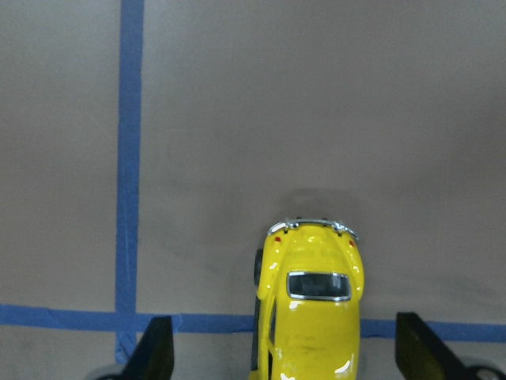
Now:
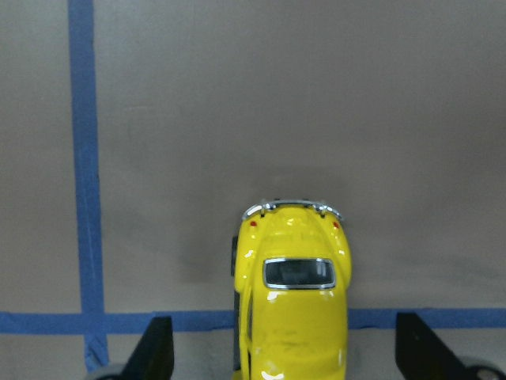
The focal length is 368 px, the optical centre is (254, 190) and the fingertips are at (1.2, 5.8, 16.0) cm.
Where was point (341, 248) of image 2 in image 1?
[356, 265]
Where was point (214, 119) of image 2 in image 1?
[245, 143]
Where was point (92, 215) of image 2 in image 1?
[130, 224]
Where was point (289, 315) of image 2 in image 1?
[309, 323]
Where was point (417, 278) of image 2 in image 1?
[420, 293]
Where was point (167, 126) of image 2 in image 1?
[202, 147]
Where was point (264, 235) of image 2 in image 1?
[287, 250]
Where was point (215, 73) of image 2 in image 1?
[248, 102]
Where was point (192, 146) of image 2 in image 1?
[224, 166]
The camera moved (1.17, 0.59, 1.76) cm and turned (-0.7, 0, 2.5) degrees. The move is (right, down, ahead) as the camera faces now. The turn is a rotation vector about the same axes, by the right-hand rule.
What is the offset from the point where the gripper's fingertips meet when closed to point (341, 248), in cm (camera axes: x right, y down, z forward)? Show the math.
Same point in image 1: (356, 265)
Lens distortion: small
Corrected for the turn = (356, 265) rotated by (0.7, 0, -2.5) degrees = (359, 256)
Disparity in x = 359 - 341 = 18 px
Pixels from centre = 359 - 254 = 105 px
Depth = (focal length × move right - pixels from centre × move ahead) / disparity = (368 × 1.17 - 105 × 1.76) / 18 = (430.56 - 184.8) / 18 = 245.76 / 18 = 13.7 cm
Right of the camera = (x - centre x) × depth / focal length = (341 - 254) × 13.7 / 368 = 3.2 cm
Down from the camera = (y - centre y) × depth / focal length = (248 - 190) × 13.7 / 368 = 2.2 cm
From the fingertips = (right, down, depth) - fingertips = (3.2, 2.2, 13.7) - (1.2, 5.8, 16.0) = (2.0, -3.6, -2.3) cm
If I closed now, would that point be between the fingertips? no
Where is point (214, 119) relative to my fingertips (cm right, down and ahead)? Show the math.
Same point in image 1: (245, 143)
Lens distortion: small
Corrected for the turn = (245, 143) rotated by (0.7, 0, -2.5) degrees = (243, 139)
Disparity in x = 243 - 214 = 29 px
Pixels from centre = 243 - 254 = -11 px
Depth = (focal length × move right - pixels from centre × move ahead) / disparity = (368 × 1.17 - (-11) × 1.76) / 29 = (430.56 - (-19.36)) / 29 = 449.92 / 29 = 15.5 cm
Right of the camera = (x - centre x) × depth / focal length = (214 - 254) × 15.5 / 368 = -1.7 cm
Down from the camera = (y - centre y) × depth / focal length = (119 - 190) × 15.5 / 368 = -3.0 cm
From the fingertips = (right, down, depth) - fingertips = (-1.7, -3.0, 15.5) - (1.2, 5.8, 16.0) = (-2.9, -8.8, -0.5) cm
If I closed now, would that point be between the fingertips? no
